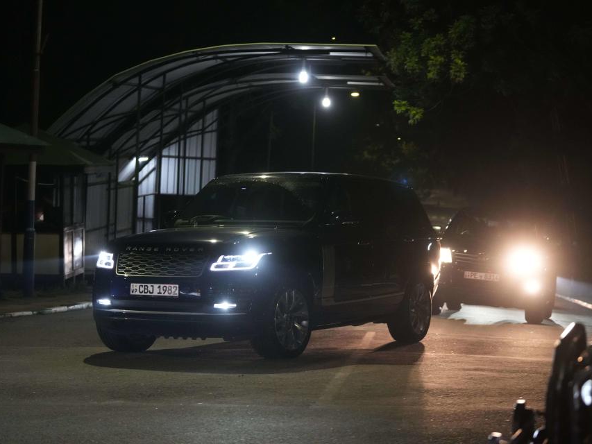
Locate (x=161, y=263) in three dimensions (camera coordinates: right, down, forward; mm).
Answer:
(-1239, 386, 10821)

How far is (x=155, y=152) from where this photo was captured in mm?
32251

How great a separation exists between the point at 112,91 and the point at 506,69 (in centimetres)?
879

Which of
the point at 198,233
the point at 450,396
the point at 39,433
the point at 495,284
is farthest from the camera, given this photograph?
the point at 495,284

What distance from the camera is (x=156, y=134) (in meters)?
30.6

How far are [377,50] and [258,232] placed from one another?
1530cm

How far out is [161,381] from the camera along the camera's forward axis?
961cm

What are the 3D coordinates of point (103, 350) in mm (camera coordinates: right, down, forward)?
(-1936, 1296, 11844)

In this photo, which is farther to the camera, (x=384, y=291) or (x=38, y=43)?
(x=38, y=43)

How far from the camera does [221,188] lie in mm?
12711

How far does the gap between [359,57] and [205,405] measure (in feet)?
64.3

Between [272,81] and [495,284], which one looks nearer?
[495,284]

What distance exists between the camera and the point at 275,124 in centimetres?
4706

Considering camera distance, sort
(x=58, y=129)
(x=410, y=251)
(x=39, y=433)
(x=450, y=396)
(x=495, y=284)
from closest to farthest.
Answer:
(x=39, y=433)
(x=450, y=396)
(x=410, y=251)
(x=495, y=284)
(x=58, y=129)

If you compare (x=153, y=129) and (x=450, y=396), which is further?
(x=153, y=129)

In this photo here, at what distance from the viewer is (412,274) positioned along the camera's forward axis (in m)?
13.4

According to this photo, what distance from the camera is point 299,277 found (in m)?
11.2

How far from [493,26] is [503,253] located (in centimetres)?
796

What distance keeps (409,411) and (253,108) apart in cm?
3085

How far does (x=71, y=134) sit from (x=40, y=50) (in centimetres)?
870

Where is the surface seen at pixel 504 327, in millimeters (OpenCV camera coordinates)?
(2773, 1410, 15663)

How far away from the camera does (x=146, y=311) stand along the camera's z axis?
1080 cm

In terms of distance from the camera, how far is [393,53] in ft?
84.8
